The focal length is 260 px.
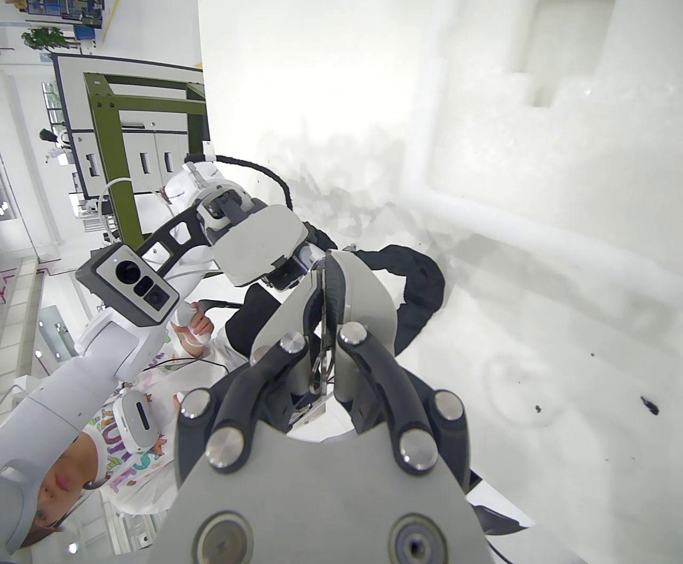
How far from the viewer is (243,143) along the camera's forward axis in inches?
16.77

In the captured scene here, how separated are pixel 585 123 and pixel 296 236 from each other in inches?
6.32

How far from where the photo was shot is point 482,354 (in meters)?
0.226

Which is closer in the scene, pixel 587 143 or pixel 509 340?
pixel 587 143

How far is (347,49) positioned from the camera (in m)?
0.230

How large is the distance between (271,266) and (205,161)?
0.169m

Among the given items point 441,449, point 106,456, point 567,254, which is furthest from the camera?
point 106,456

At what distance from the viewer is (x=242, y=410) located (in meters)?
0.063

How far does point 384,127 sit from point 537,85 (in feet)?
0.425

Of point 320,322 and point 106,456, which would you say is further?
point 106,456

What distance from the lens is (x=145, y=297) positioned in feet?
0.643

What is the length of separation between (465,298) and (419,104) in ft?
0.523

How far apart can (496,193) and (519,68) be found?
65 millimetres

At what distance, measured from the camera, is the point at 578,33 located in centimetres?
10.0

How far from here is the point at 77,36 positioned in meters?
3.929

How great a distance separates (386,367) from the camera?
0.245 ft

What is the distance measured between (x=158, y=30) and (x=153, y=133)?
2164 millimetres

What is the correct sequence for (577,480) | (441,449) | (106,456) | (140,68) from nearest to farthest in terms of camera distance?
(441,449)
(577,480)
(106,456)
(140,68)

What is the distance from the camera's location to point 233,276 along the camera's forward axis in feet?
0.502

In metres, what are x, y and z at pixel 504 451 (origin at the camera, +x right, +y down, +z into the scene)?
(0.172, 0.175, 0.235)

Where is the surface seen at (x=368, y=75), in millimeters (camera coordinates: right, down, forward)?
(34, -180, 223)

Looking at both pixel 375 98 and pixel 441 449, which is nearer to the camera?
pixel 441 449

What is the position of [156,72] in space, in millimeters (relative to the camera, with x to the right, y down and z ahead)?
(-1008, -1166, 1385)
